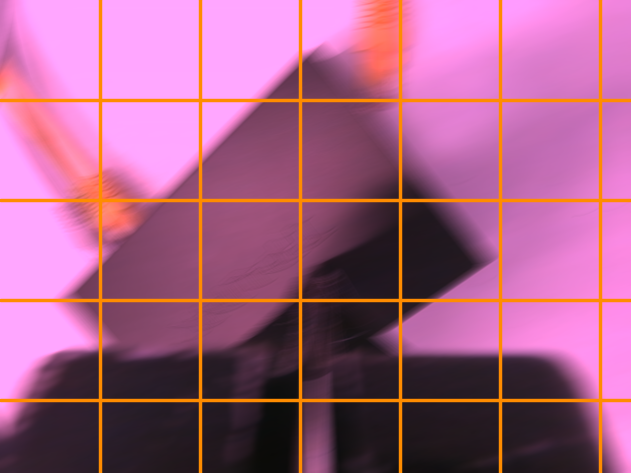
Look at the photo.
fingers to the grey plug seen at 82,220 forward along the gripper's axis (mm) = 34
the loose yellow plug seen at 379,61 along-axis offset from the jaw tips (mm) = 60
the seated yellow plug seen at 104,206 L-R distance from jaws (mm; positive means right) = -93
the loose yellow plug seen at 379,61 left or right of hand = right
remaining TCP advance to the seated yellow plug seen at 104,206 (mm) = 36
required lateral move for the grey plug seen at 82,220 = left
